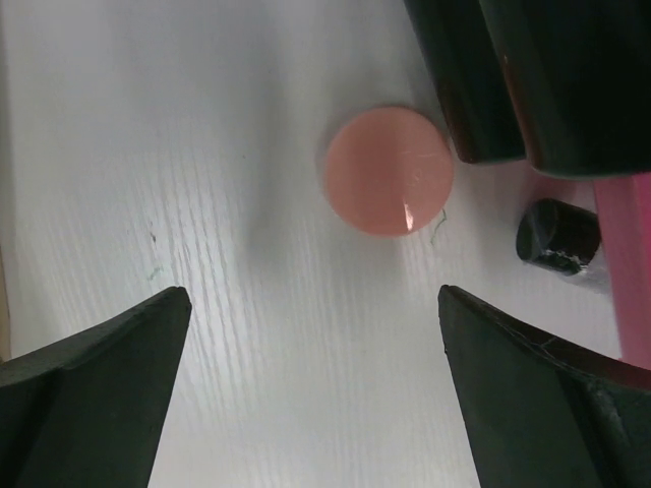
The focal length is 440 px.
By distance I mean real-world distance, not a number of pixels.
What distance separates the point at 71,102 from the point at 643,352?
0.233 metres

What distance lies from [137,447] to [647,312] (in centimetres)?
13.6

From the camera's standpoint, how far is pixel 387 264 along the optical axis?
0.211 meters

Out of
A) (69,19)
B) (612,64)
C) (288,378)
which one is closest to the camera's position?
(612,64)

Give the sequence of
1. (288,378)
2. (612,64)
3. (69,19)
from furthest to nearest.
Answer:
(288,378) > (69,19) > (612,64)

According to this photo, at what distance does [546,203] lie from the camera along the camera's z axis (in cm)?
19.0

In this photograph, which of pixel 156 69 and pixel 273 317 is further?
pixel 273 317

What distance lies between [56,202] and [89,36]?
0.075 m

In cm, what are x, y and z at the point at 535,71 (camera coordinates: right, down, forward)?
(4.7, -3.8, 9.8)

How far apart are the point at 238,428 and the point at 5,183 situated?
0.163 m

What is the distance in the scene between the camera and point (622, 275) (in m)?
0.126

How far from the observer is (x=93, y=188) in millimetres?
198

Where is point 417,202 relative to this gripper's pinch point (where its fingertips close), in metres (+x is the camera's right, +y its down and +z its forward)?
(0.044, -0.035, 0.039)

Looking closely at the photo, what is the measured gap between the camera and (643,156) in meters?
0.089

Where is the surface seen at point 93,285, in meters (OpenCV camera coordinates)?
(-0.112, 0.020, 0.209)

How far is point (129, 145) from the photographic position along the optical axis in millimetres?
195

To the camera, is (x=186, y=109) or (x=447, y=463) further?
(x=447, y=463)

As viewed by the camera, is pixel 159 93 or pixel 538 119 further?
pixel 159 93

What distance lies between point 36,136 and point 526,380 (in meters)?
0.213

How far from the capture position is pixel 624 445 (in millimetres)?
61

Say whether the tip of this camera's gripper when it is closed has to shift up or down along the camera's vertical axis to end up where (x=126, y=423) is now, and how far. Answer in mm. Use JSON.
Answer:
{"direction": "down", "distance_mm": 25}

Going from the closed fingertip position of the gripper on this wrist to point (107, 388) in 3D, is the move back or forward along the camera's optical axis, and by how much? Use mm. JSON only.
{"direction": "back", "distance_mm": 58}

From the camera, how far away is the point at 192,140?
19.5cm

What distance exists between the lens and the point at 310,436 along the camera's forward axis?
23.1 centimetres

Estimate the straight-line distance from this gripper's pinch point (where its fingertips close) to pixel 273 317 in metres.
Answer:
0.072

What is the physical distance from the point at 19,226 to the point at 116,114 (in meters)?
0.071

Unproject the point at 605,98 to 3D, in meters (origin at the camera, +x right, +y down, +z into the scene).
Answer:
(0.056, -0.029, 0.089)
